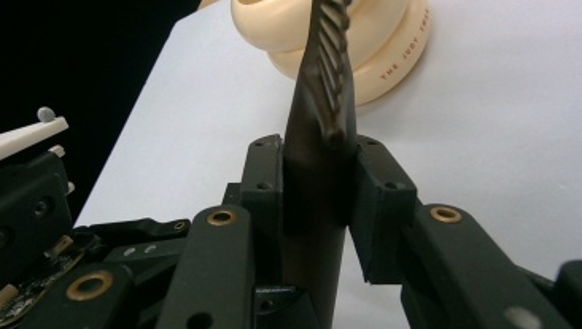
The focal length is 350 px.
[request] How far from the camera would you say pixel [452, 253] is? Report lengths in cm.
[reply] around 6.2 cm
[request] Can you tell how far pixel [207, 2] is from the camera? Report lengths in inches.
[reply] around 22.9 in
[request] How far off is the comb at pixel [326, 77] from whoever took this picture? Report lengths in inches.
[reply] around 3.4 in
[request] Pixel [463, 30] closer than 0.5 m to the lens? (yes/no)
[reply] yes
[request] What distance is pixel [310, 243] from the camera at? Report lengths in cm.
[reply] around 9.8 cm
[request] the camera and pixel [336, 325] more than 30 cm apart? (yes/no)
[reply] no
